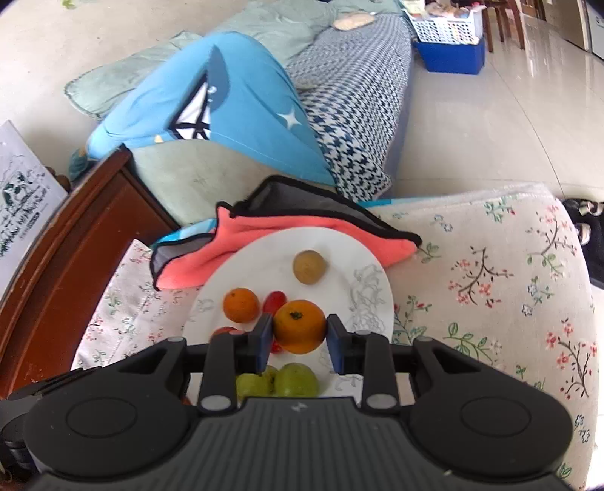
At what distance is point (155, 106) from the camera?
28.8 cm

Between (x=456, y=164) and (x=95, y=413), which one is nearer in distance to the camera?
(x=95, y=413)

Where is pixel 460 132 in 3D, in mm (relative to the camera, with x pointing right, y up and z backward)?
(591, 442, -824)

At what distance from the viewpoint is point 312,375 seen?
176 mm

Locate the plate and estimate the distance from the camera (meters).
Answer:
(355, 257), 0.235 meters

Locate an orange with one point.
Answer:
[299, 326]

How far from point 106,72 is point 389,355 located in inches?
36.15

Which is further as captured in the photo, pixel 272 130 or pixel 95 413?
pixel 272 130

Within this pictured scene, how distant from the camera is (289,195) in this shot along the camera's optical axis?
31.9 centimetres

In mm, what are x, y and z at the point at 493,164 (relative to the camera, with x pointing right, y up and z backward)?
(596, 273, -671)

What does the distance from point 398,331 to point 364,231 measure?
97 millimetres

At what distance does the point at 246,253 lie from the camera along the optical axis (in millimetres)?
300

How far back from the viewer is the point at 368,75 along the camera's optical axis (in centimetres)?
55.8

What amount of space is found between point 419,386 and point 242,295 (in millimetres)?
194

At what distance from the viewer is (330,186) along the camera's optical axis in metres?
0.351

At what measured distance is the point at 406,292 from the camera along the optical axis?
8.42 inches

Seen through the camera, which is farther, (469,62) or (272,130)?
(469,62)

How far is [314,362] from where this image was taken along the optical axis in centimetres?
20.3
